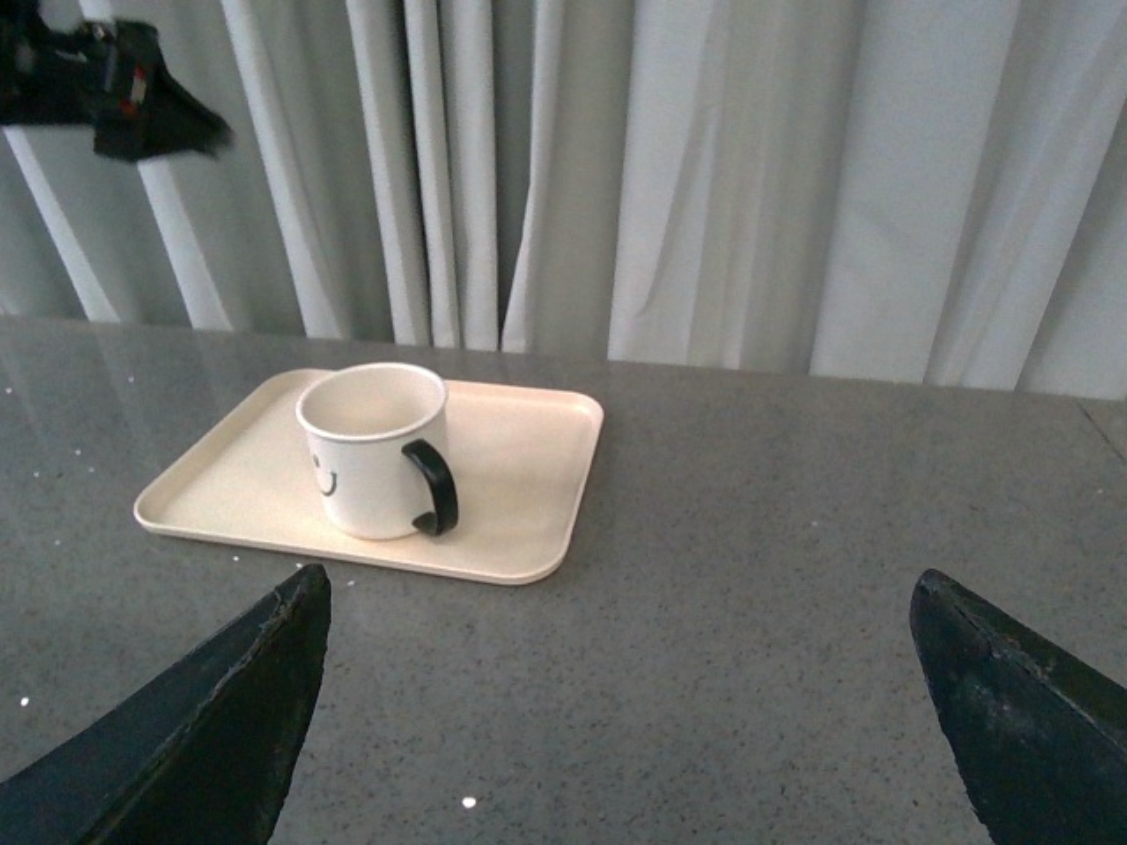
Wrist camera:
- teleop here, will the mug fit between the pads at 2.4 inches open? True or false?
- false
- Need the mug's length. Give it in inches. Round it. Tell me briefly.
- The span of the mug along its longest direction is 5 inches.
- Give the depth of the mug relative to the camera. Give it in inches. Round it. Tell me briefly.
- The mug lies at roughly 17 inches from the camera.
